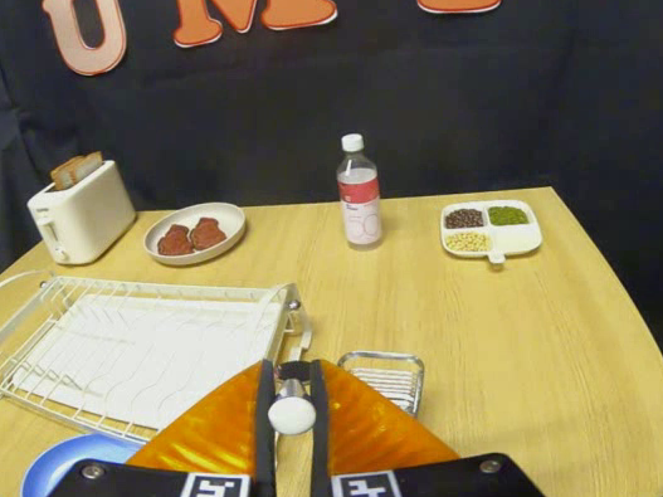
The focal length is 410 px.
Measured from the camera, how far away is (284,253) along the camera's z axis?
0.640 metres

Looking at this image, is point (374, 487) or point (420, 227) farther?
point (420, 227)

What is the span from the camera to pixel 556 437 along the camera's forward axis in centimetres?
29.0

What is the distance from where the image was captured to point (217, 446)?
0.090 metres

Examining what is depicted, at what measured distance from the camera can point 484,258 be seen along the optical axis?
548 millimetres

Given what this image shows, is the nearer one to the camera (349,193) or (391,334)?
(391,334)

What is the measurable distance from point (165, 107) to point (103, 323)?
0.549 m

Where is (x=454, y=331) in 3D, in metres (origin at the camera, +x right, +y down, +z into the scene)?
(0.139, 0.109, 0.443)

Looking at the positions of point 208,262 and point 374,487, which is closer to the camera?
point 374,487

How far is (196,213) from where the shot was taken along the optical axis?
2.529 feet

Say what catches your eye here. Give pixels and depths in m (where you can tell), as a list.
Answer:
- blue plate (45, 472)
- counter (541, 356): 0.381 m
- dish rack (126, 344): 0.469 m
- spoon (292, 414): 0.105 m
- wire basket (384, 378)

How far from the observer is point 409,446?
0.302 ft

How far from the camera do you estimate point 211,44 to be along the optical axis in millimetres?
680

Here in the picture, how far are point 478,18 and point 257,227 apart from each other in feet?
1.896

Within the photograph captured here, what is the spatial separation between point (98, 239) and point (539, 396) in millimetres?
739

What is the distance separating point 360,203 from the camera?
57.2cm

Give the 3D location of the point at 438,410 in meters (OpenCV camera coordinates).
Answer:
(0.103, 0.177, 0.353)

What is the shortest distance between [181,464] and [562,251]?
0.576 meters
